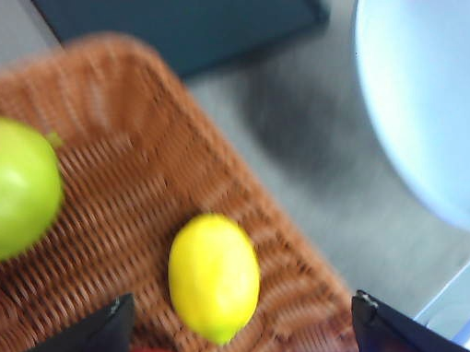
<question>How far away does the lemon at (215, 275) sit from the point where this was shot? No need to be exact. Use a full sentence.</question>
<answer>By my estimate, the lemon at (215, 275) is 0.24 metres from the camera.</answer>
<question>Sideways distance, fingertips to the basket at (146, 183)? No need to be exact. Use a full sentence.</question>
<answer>To line the gripper up with the basket at (146, 183), it needs to move 0.07 metres left.</answer>
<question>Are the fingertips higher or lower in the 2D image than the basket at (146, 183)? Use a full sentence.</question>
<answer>The fingertips are lower in the 2D image.</answer>
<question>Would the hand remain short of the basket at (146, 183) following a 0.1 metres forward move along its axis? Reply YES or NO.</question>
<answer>YES</answer>
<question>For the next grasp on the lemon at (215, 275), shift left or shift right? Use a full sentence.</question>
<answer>For alignment with the lemon at (215, 275), the direction of travel is left.</answer>
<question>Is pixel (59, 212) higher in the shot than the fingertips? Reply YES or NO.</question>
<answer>YES.</answer>
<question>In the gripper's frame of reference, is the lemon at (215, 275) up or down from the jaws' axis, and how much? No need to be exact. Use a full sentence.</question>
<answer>In the gripper's frame, the vertical correction needed to align with the lemon at (215, 275) is 0.04 metres down.</answer>
